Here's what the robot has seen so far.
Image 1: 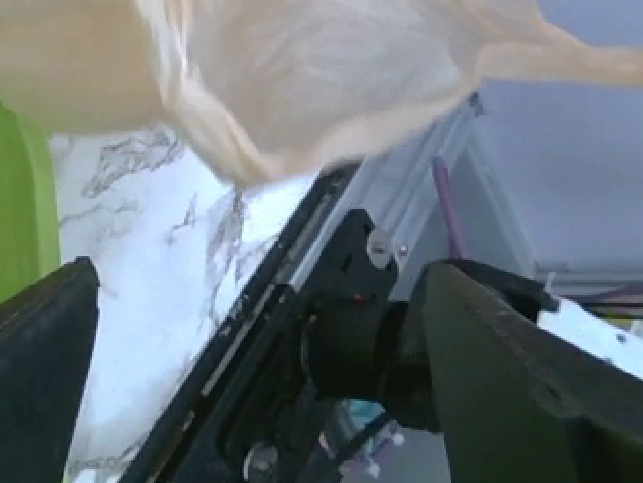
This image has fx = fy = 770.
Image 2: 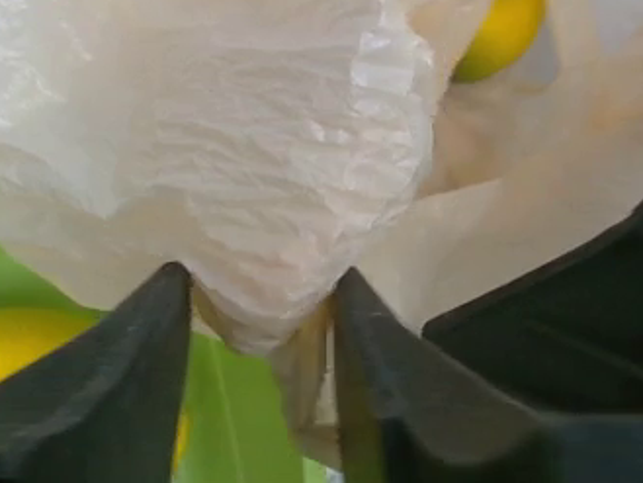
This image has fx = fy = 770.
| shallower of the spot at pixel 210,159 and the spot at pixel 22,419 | spot at pixel 22,419 |
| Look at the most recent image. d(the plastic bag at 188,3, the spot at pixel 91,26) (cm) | 2.2 |
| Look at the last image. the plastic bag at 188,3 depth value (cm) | 14.5 |
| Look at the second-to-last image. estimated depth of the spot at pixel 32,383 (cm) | 11.0 |
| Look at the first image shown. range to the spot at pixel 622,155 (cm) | 66.8 |
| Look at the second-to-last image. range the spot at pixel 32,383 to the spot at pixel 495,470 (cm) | 6.5 |
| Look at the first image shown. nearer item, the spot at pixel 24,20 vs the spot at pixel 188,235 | spot at pixel 24,20 |
